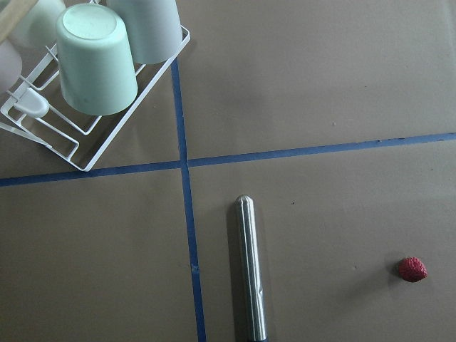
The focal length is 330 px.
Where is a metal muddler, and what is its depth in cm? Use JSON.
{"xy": [244, 203], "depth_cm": 41.1}
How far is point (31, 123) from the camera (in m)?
0.42
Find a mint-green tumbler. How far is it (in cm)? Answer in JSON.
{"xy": [98, 85], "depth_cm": 30.8}
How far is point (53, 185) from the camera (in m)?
0.41
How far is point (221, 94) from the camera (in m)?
0.44
